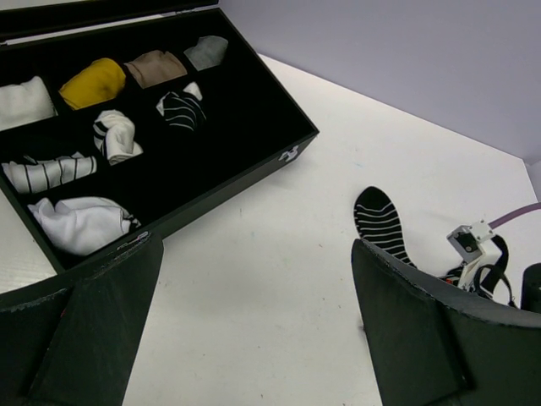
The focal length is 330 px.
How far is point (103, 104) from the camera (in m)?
0.381
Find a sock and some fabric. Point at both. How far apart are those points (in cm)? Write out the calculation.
Sock: pixel (113, 127), depth ≈ 37.6 cm
Fabric: pixel (102, 80), depth ≈ 39.2 cm
Gap in the image plane ≈ 6.3 cm
Depth gap = 39.2 - 37.6 = 1.6 cm
Total distance = √(gap in the image plane² + depth gap²) = √(6.3² + 1.6²) = 6.5 cm
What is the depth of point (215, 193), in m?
0.363
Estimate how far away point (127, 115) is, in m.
0.401
